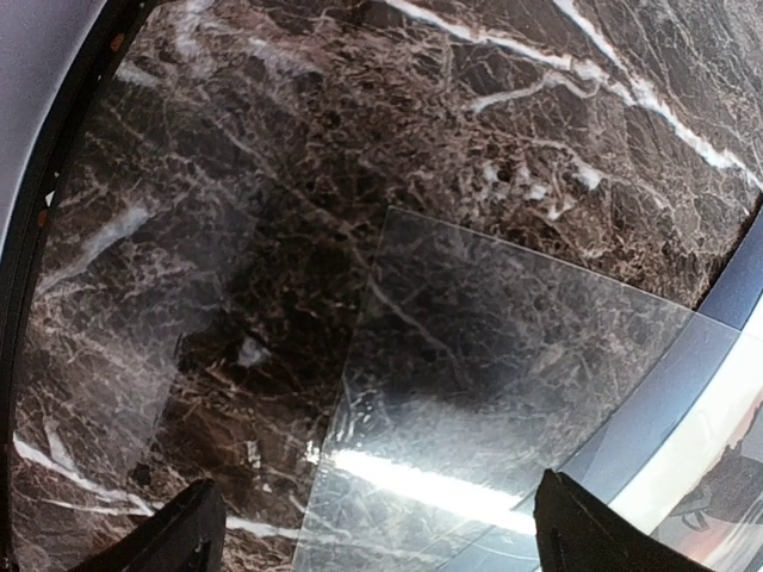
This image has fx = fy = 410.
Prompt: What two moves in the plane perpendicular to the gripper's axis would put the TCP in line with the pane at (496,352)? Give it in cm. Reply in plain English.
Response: The sideways and vertical offset from the gripper's axis to the pane at (496,352) is 3.2 cm to the right and 2.7 cm up.

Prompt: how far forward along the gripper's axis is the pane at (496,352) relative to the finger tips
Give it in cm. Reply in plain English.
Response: The along-axis distance from the fingertips to the pane at (496,352) works out to 2.9 cm.

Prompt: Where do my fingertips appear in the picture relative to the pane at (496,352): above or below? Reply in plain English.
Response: The fingertips appear below the pane at (496,352) in the picture.

